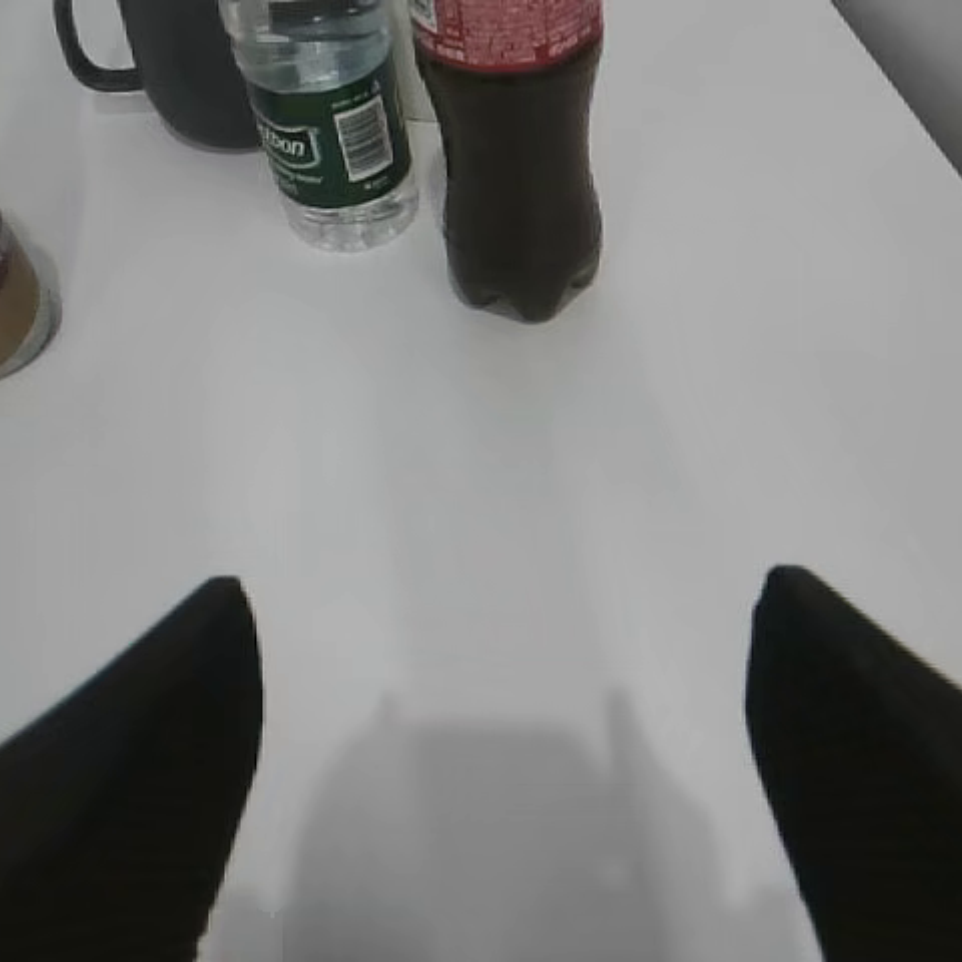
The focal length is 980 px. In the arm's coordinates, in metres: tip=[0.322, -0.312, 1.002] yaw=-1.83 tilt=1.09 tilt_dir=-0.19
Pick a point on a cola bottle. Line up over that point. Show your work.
Cola bottle: pixel (510, 151)
Spot straight below the gripper: (581, 927)
Gap right in the image ≈ -0.005 m
Gap up in the image ≈ 0.201 m
Image right, in the arm's axes = (cos(yaw), sin(yaw)) = (cos(-1.83), sin(-1.83)) = (-0.256, -0.967)
Image up, in the arm's axes = (-sin(yaw), cos(yaw)) = (0.967, -0.256)
Move = gap right × image right + gap up × image up = -0.005 × (-0.256, -0.967) + 0.201 × (0.967, -0.256) = (0.196, -0.047) m
Goal = tip + move = (0.322, -0.312) + (0.196, -0.047) = (0.518, -0.359) m
Distance to move = √(0.196² + (-0.047)²) = 0.202 m
Lined up to begin with (within 0.02 m)? 0.202 ≥ 0.02, so no
